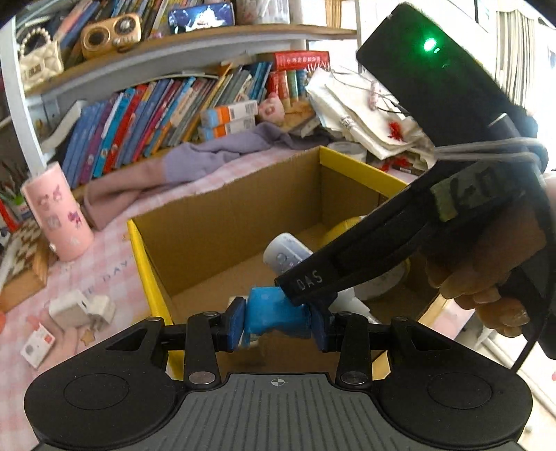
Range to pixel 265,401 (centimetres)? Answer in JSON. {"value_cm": 5.2}
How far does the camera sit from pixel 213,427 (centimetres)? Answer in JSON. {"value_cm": 4.3}
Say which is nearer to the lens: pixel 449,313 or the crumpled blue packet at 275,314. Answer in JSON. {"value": "crumpled blue packet at 275,314"}
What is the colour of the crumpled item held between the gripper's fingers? Bright blue
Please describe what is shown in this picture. A black gripper holds a crumpled blue item over an open cardboard box on a table, with rows of books and other household items in the background.
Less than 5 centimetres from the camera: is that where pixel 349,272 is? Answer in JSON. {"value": false}
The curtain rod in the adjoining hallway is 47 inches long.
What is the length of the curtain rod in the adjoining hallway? The curtain rod in the adjoining hallway is 47 inches long.
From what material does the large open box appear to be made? The large open box appears to be made of cardboard.
